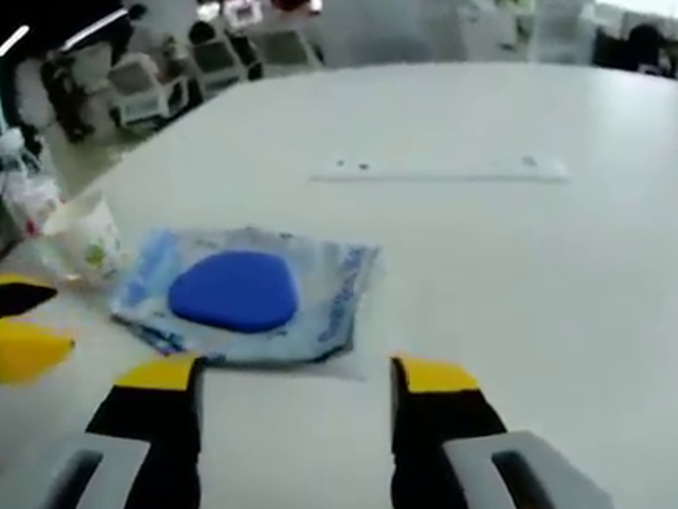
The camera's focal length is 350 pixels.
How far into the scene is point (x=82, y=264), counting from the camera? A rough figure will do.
~26 cm

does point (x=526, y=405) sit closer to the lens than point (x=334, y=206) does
Yes

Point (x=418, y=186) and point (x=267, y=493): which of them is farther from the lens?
Point (x=418, y=186)

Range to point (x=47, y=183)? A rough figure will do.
~26 cm

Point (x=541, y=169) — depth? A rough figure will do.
~34 cm

